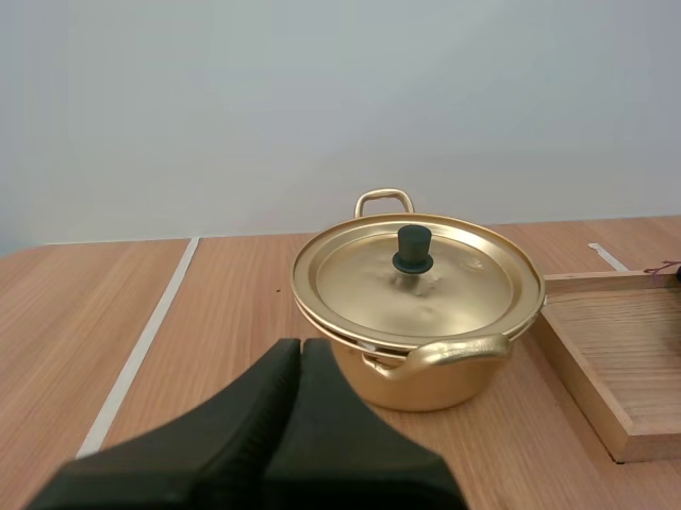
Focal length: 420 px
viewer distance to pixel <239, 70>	39.8 centimetres
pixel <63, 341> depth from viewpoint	33.7 centimetres
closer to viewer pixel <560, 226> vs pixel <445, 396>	pixel <445, 396>
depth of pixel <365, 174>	46.3 centimetres
